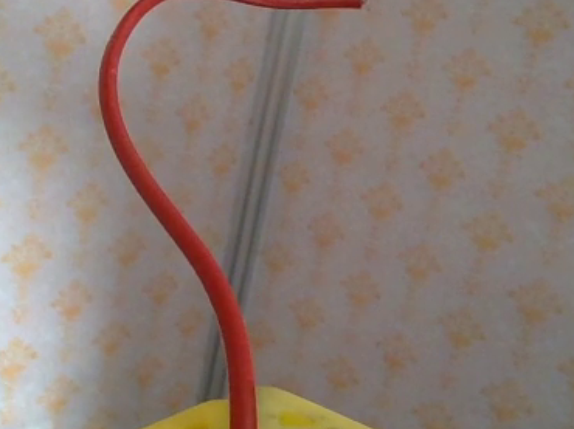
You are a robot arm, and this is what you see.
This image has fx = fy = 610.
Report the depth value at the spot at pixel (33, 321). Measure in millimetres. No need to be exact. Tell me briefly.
686 mm.
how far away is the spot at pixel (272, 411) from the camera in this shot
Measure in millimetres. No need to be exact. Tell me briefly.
Maybe 85 mm.
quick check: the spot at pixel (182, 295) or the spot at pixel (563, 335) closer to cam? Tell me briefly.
Should be the spot at pixel (563, 335).
